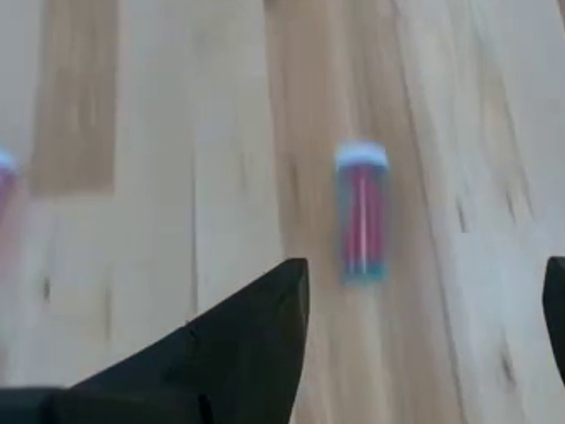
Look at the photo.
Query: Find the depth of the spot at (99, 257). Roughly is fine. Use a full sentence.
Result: Along the camera's viewing axis, the spot at (99, 257) is 300 mm out.
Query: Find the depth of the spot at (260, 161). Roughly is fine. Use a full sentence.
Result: Along the camera's viewing axis, the spot at (260, 161) is 299 mm out.
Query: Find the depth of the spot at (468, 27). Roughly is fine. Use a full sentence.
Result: Along the camera's viewing axis, the spot at (468, 27) is 300 mm out.
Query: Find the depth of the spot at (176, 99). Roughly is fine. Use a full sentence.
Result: Along the camera's viewing axis, the spot at (176, 99) is 319 mm out.
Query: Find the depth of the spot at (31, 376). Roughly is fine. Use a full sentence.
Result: Along the camera's viewing axis, the spot at (31, 376) is 288 mm out.
